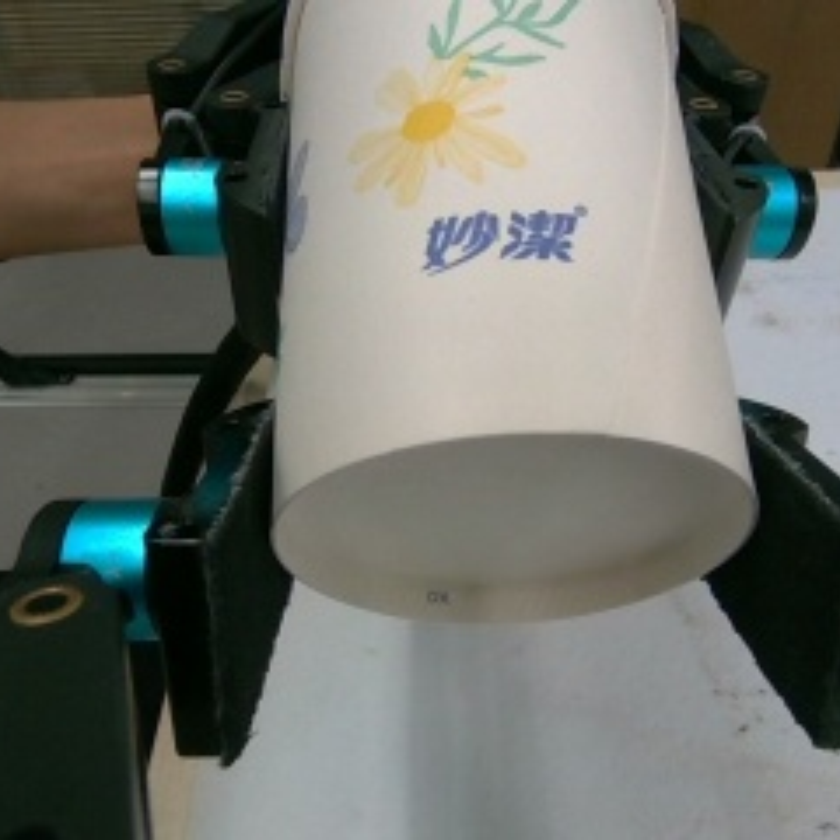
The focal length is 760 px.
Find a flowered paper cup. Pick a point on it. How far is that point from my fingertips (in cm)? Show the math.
Where the fingertips would meet: pixel (475, 463), depth ≈ 11.2 cm
Flowered paper cup: pixel (516, 477), depth ≈ 6.8 cm
Ahead = object depth - fingertip depth = 6.8 - 11.2 = -4.4 cm
Right of the fingertips ≈ 0.0 cm
Down from the fingertips ≈ -0.1 cm
Distance = √(ahead² + right² + down²) = √((-4.4)² + 0.0² + (-0.1)²) = 4.4 cm
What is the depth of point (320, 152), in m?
0.08
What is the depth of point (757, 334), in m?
0.37
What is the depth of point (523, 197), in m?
0.07
